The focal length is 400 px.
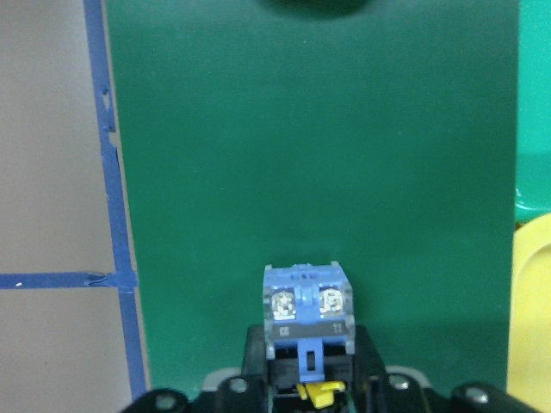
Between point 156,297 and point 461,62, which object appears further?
point 156,297

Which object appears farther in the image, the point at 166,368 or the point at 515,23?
the point at 166,368

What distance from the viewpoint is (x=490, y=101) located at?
0.14 m

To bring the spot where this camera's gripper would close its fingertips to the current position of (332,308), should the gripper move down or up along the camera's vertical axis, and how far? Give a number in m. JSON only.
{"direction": "up", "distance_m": 0.022}

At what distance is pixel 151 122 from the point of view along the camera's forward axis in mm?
155

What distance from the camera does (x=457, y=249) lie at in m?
0.15

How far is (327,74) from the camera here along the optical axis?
0.486 feet

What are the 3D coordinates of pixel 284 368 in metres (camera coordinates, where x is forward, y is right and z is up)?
(0.141, 0.003, -0.057)

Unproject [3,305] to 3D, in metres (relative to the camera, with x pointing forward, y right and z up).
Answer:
(0.250, -0.172, -0.062)

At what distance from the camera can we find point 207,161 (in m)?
0.16

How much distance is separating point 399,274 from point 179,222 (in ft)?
0.29

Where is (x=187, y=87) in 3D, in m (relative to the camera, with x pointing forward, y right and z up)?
(0.152, -0.034, 0.045)

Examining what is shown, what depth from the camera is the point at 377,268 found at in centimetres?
15.8

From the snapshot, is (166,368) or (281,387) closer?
(281,387)

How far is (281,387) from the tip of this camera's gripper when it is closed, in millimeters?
22

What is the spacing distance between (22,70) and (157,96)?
12.7cm

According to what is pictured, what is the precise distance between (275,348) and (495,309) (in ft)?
0.29

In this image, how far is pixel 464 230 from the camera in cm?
15.3

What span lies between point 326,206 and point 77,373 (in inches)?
8.08

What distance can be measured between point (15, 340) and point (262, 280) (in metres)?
0.19

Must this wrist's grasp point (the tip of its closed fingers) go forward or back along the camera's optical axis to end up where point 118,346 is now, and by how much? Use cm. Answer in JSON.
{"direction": "forward", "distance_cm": 8.8}

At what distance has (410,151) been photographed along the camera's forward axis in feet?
0.49

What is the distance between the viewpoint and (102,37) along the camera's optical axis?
219mm

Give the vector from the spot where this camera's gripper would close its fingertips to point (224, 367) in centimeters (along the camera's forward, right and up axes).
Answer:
(0.9, -3.4, -1.1)

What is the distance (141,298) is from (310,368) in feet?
0.25
